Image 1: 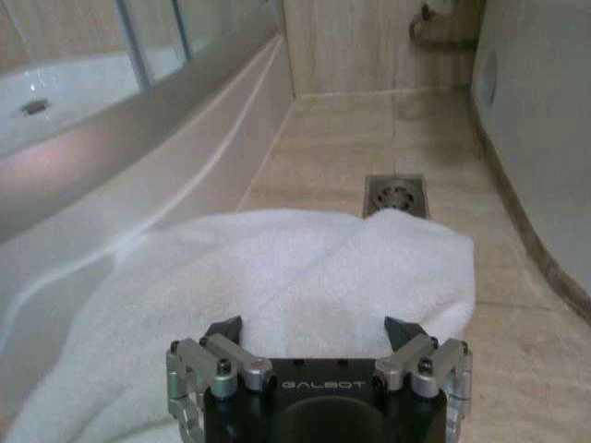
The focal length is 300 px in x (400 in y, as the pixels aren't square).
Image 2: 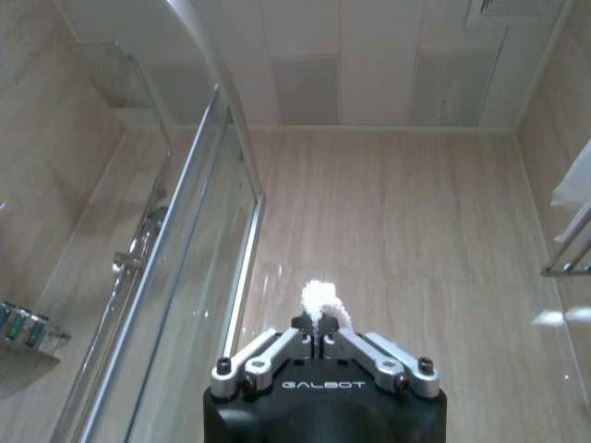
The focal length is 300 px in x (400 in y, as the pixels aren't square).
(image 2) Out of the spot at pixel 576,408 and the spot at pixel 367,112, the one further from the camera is the spot at pixel 367,112.
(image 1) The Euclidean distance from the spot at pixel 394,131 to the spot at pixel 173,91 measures 46 cm.
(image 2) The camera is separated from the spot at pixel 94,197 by 143 cm.
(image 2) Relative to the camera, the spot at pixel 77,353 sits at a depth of 110 cm.
